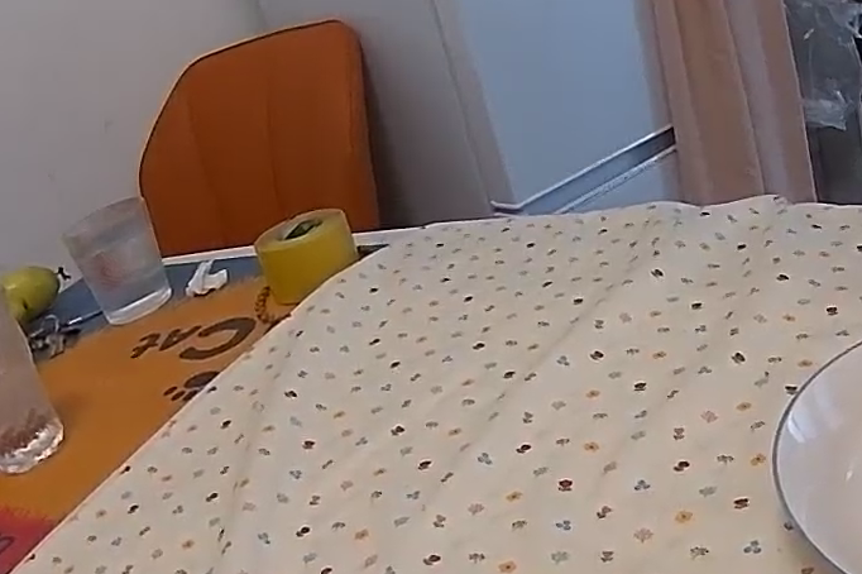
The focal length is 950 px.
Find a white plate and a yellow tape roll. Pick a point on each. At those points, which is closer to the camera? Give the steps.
White plate: at (848, 429), depth ≈ 39.9 cm
Yellow tape roll: at (301, 252), depth ≈ 71.8 cm
Comparison: 39.9 < 71.8
Closer to the camera: white plate
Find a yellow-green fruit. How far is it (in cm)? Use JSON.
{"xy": [34, 287], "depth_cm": 88.9}
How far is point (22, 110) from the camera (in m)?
1.215
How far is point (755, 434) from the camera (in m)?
0.443
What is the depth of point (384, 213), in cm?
143.1
